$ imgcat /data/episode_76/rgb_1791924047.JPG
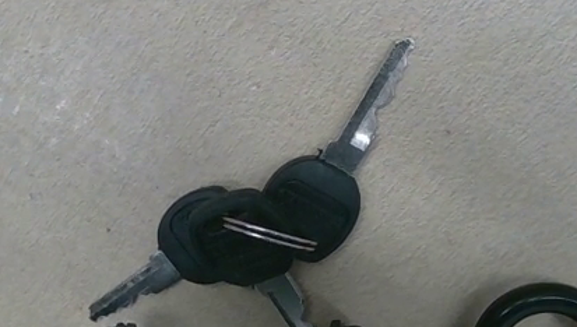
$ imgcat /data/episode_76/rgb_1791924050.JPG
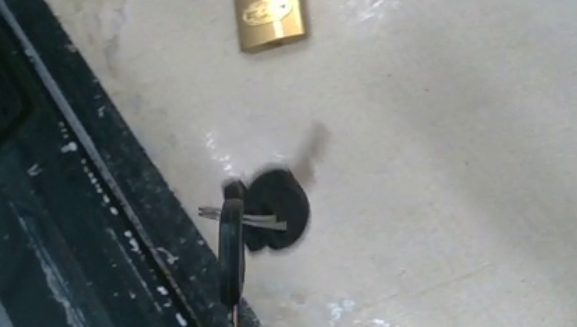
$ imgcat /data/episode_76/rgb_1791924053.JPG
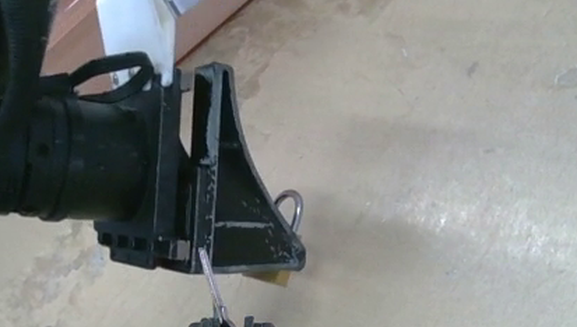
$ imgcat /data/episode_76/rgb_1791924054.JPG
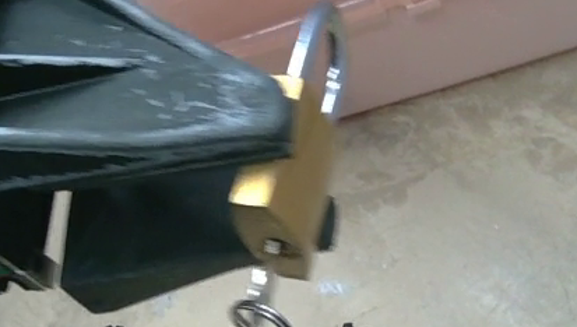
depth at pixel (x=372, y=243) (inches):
16.9
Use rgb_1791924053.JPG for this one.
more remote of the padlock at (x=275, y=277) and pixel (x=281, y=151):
pixel (x=281, y=151)
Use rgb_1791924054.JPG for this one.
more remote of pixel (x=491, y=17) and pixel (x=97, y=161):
pixel (x=491, y=17)
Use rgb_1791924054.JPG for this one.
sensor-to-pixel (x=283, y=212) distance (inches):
4.6
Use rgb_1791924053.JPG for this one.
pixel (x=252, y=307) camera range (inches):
15.7
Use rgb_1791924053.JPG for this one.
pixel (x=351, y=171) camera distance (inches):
16.3
